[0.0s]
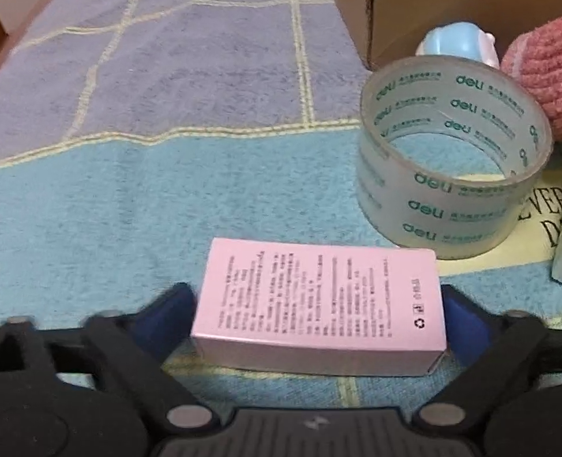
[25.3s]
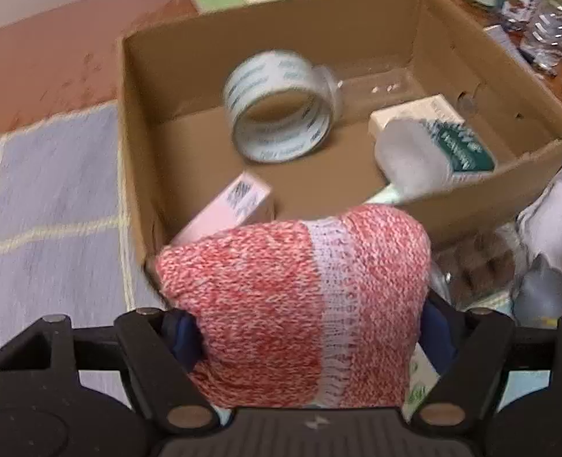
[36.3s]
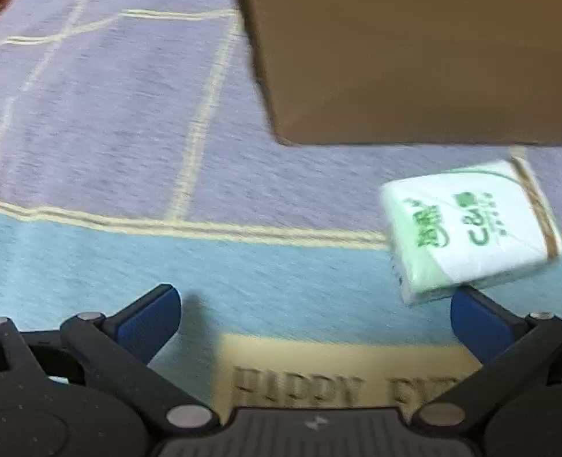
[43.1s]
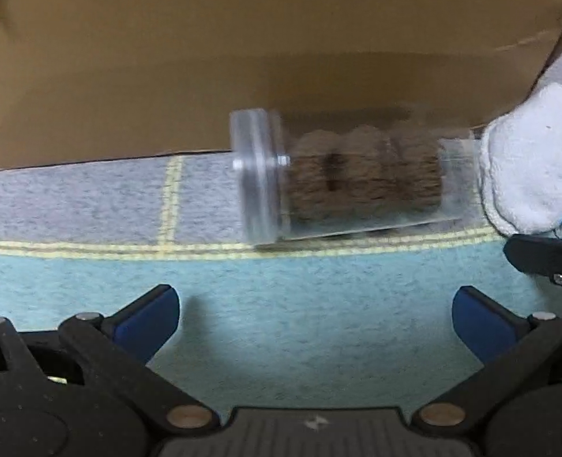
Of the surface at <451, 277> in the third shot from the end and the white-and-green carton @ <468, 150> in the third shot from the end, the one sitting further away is the white-and-green carton @ <468, 150> in the third shot from the end.
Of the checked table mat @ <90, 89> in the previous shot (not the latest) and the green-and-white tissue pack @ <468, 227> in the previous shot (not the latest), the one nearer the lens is the green-and-white tissue pack.
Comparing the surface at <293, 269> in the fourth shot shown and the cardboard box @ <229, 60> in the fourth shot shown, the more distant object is the surface at <293, 269> in the fourth shot shown.
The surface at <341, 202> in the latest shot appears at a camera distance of 15.6 centimetres.
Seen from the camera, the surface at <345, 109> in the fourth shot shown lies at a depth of 16.9 centimetres.
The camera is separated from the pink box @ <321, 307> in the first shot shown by 12.4 centimetres.
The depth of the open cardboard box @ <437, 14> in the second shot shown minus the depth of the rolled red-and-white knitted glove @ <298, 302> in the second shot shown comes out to 23.2 centimetres.
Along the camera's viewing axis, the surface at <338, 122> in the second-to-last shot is 17.0 centimetres out.
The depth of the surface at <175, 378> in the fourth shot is 15.4 centimetres.
